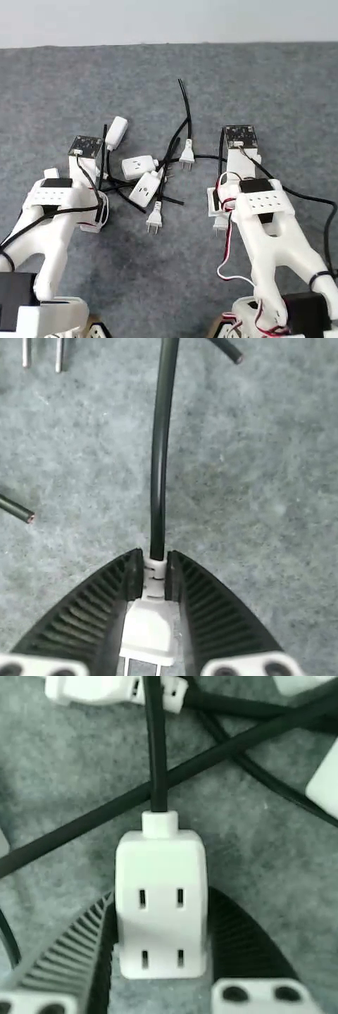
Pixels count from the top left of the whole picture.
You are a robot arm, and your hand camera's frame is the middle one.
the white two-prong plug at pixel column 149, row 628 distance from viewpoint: 5 in.
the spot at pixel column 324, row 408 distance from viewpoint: 5 in.
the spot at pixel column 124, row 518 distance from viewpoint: 6 in.
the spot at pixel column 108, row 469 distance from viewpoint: 5 in.
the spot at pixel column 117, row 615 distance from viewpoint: 4 in.
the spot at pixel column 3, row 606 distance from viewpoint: 6 in.
